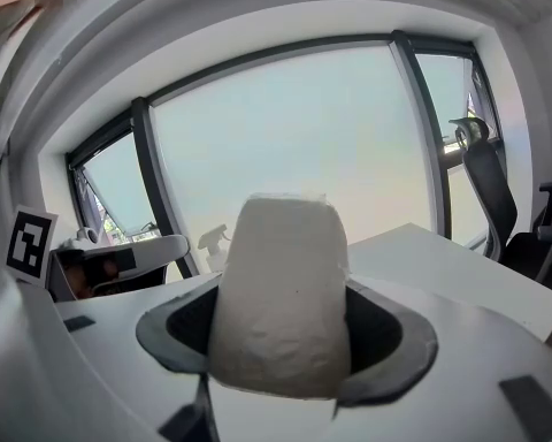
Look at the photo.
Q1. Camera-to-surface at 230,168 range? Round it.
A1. 92 centimeters.

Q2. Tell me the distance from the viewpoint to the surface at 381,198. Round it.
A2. 93 centimeters.

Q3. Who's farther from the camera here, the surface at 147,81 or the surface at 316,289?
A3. The surface at 147,81.

